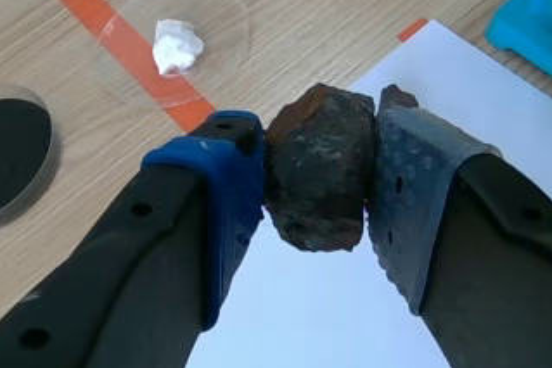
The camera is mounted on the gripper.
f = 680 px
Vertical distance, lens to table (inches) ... 11.1
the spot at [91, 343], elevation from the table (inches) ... 8.3
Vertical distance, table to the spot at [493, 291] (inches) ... 7.1
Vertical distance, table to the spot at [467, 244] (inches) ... 7.1
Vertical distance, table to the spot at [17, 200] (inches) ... 0.0
